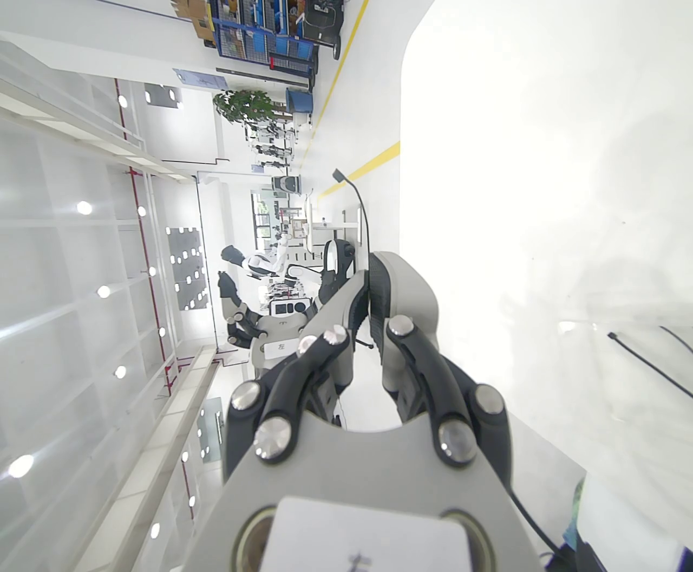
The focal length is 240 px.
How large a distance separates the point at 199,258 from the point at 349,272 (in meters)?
5.247

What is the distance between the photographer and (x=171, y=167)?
5.912 m

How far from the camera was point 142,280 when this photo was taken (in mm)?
5479

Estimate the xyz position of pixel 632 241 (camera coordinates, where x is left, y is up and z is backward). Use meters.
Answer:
(-0.204, 0.020, -0.186)

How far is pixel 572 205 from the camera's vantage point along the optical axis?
0.223 meters

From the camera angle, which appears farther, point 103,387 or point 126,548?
point 103,387

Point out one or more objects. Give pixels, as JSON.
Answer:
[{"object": "thin black plastic zip tie", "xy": [339, 175]}]

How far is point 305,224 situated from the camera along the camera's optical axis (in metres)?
2.758

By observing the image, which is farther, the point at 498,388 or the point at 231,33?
the point at 231,33

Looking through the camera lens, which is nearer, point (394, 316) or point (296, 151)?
point (394, 316)

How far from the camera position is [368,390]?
284.7 centimetres

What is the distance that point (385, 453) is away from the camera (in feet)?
0.185

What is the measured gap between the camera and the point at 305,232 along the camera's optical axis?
2.812 m

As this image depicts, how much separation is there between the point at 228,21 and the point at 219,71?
0.751 m

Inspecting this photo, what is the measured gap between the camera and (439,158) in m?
0.397

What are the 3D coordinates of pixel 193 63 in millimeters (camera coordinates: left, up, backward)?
(2872, 3359, -3976)

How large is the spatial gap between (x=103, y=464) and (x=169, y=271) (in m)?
3.859

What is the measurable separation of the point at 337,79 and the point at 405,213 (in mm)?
3728
